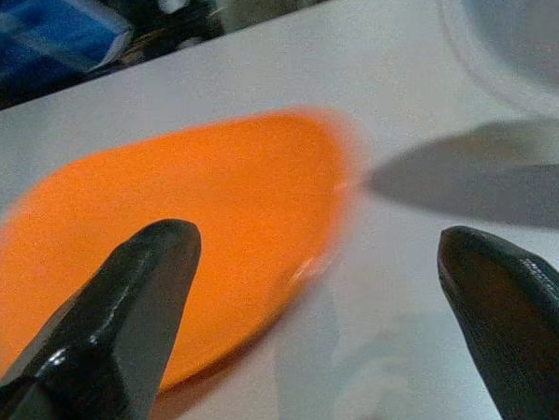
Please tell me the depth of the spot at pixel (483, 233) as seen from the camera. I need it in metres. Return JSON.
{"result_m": 0.088}
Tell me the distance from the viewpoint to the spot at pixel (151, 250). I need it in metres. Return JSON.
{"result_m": 0.079}
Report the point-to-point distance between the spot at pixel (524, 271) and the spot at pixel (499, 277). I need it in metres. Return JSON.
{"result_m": 0.006}
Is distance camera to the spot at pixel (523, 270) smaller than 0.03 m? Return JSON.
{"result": false}
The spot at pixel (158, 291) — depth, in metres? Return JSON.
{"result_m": 0.076}
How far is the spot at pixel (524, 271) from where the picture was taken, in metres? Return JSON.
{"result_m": 0.071}
